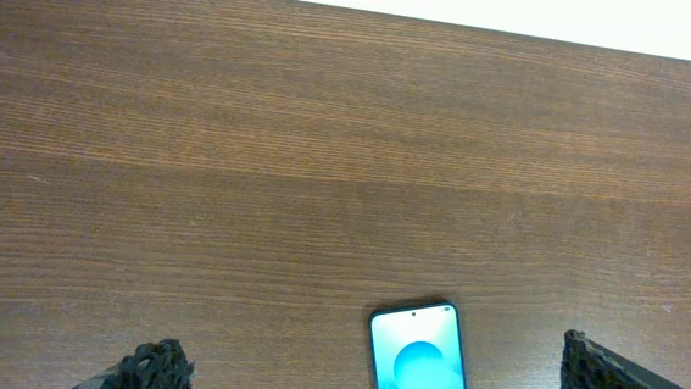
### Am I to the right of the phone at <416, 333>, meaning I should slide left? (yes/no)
no

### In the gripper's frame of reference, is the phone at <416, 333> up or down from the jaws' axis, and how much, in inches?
Move the gripper 6.1 inches down.

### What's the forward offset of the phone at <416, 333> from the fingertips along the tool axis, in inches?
7.2 inches in the pointing direction.

